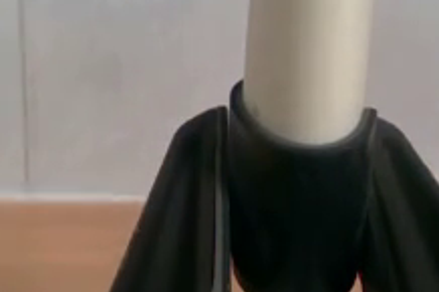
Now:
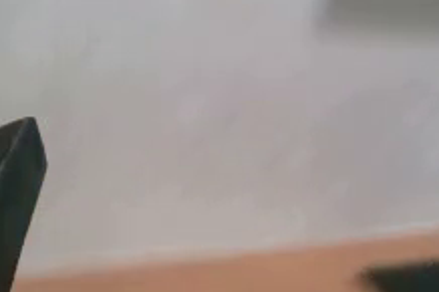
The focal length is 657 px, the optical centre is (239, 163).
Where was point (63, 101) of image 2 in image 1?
[191, 20]
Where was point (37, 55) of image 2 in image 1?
out of view
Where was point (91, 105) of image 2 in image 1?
[222, 27]
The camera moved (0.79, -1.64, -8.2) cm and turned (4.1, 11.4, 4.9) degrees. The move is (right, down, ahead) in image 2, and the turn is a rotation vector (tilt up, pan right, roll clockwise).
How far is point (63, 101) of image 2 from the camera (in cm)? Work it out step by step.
Same point in image 1: (191, 20)
Lens distortion: small
Without the rotation = (191, 20) rotated by (-4.1, -11.4, -4.9) degrees = (47, 75)
Disparity in y = 75 - 101 = -26 px
Pixels from centre = 75 - 163 = -88 px
Depth = (focal length × move down - pixels from centre × move ahead) / disparity = (657 × (-1.64) - (-88) × (-8.2)) / (-26) = (-1077.48 - 721.6) / (-26) = -1799.08 / (-26) = 69.2 cm
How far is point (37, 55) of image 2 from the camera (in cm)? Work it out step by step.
Same point in image 1: out of view, so can't triangulate
Estimated depth ≈ 64.3 cm
